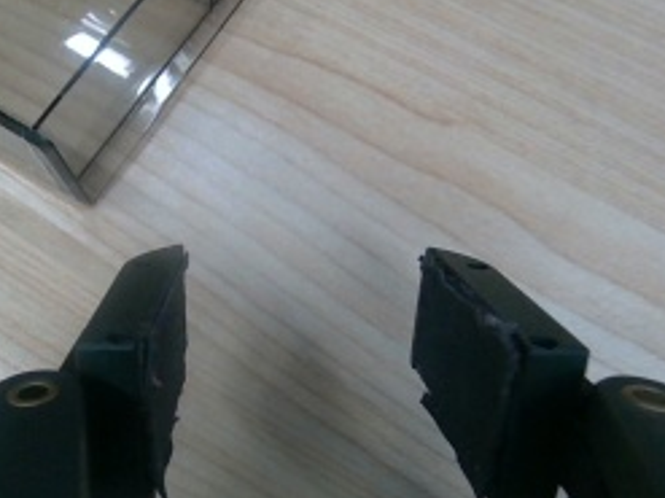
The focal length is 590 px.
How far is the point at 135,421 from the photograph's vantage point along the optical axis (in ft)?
0.223

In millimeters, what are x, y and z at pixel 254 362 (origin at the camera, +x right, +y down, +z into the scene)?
(-18, 25, 129)

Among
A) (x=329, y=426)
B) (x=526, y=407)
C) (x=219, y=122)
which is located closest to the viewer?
(x=526, y=407)

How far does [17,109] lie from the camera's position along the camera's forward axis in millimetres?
143

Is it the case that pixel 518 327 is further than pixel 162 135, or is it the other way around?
pixel 162 135

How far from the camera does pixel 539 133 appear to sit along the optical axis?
0.535ft

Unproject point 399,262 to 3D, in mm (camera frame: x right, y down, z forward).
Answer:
(15, 3, 143)

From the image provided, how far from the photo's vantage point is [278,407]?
0.127m

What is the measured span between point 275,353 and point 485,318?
62 millimetres

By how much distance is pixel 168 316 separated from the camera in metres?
0.080

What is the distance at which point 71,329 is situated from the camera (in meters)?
0.125

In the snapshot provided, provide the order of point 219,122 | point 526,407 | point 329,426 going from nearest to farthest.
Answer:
point 526,407
point 329,426
point 219,122

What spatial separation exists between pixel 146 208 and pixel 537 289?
0.095 meters

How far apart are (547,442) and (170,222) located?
9.5 centimetres

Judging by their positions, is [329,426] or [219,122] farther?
[219,122]

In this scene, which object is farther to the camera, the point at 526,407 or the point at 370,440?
the point at 370,440

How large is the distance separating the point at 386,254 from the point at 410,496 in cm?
5.4

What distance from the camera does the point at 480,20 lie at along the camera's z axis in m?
0.174

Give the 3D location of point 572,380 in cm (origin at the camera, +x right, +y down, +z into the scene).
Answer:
(2.8, 1.6, 7.4)

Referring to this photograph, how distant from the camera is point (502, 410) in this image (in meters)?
0.075

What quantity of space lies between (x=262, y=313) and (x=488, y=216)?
6.1 cm

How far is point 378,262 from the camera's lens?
0.143 meters

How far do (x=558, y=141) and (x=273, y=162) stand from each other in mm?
75
